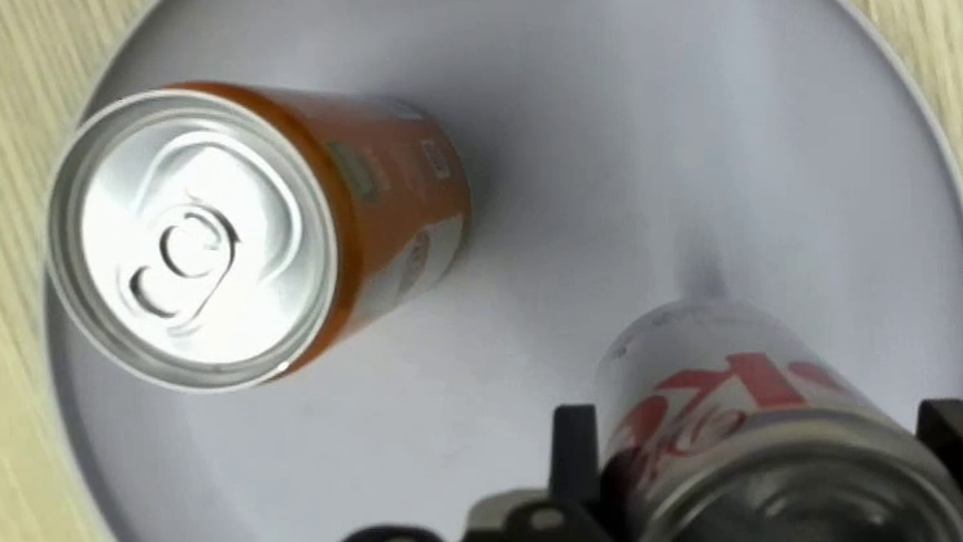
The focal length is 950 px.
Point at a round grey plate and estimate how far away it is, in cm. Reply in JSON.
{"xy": [662, 87], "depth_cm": 25.4}
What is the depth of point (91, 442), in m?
0.284
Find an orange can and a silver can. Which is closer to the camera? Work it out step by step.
Orange can: at (259, 206), depth ≈ 16.6 cm
Silver can: at (801, 515), depth ≈ 13.6 cm
Compare the depths: 13.6 < 16.6
Answer: silver can
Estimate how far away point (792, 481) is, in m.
0.135
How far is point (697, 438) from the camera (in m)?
0.143
